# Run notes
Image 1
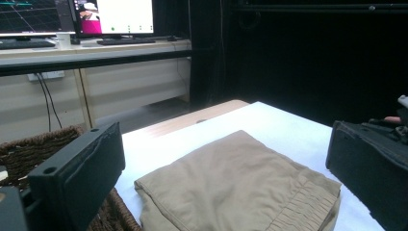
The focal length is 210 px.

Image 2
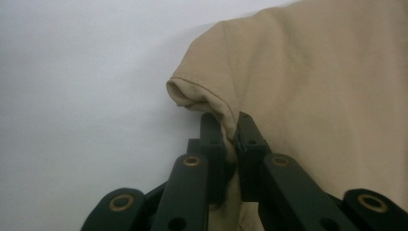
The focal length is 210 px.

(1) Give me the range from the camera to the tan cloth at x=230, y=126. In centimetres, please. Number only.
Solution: 9.0
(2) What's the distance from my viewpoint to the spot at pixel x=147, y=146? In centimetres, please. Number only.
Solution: 10.6
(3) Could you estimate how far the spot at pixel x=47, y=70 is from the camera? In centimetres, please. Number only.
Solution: 10.4
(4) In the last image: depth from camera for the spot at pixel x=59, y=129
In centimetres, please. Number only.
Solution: 9.8
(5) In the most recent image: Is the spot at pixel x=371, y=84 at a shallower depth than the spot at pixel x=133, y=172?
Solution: No.
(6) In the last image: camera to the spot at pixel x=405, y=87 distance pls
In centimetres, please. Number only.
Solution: 17.0
